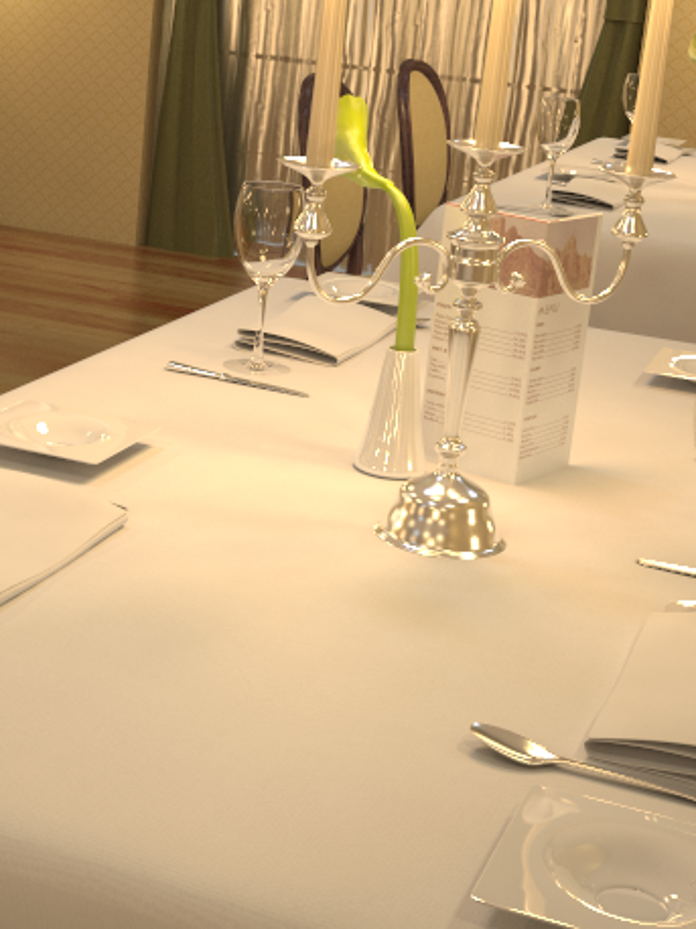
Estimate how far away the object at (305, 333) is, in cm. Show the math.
Edge pixels: (235, 343), (393, 319)
Real size: about 21.4 cm
Size in the image = sqrt((393 - 235)^2 + (343 - 319)^2) = 160 px
Focal length: about 1800 px
Distance from the camera = focal length * real size / size in the image = 1800 * 21.4 / 160 = 240.8 cm
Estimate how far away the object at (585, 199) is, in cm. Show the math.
Edge pixels: (551, 197), (614, 203)
Real size: about 13.8 cm
Size in the image = sqrt((614 - 551)^2 + (203 - 197)^2) = 63 px
Distance from the camera = focal length * real size / size in the image = 1800 * 13.8 / 63 = 394.3 cm
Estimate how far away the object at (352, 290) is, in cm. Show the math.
Edge pixels: (307, 283), (388, 283)
Real size: about 12.1 cm
Size in the image = 388 - 307 = 81 px
Distance from the camera = focal length * real size / size in the image = 1800 * 12.1 / 81 = 268.9 cm
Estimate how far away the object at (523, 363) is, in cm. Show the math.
Edge pixels: (537, 212), (485, 479)
Real size: about 27.8 cm
Size in the image = sqrt((537 - 485)^2 + (479 - 212)^2) = 272 px
Distance from the camera = focal length * real size / size in the image = 1800 * 27.8 / 272 = 184.0 cm
